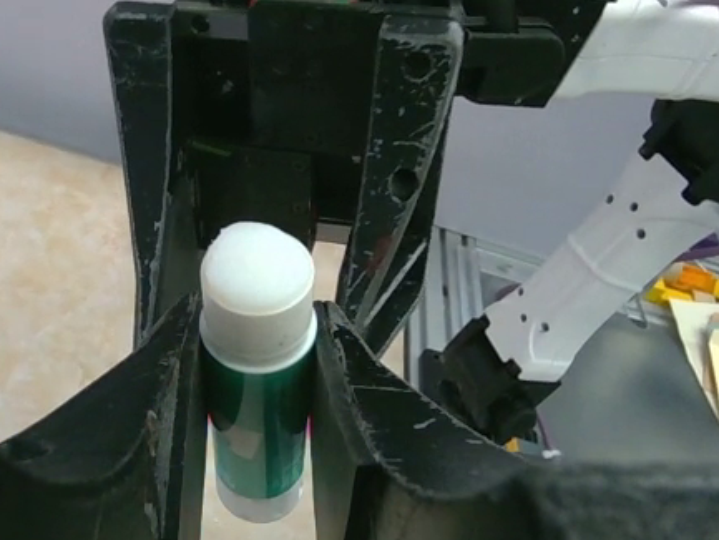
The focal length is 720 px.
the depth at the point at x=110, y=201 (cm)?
approx. 77.9 cm
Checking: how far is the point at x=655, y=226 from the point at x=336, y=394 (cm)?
approx. 45.9 cm
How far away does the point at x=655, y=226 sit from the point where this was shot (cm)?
approx. 50.9 cm
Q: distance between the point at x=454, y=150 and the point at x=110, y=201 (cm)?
approx. 40.8 cm
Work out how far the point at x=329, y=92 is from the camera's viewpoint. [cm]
approx. 21.4 cm
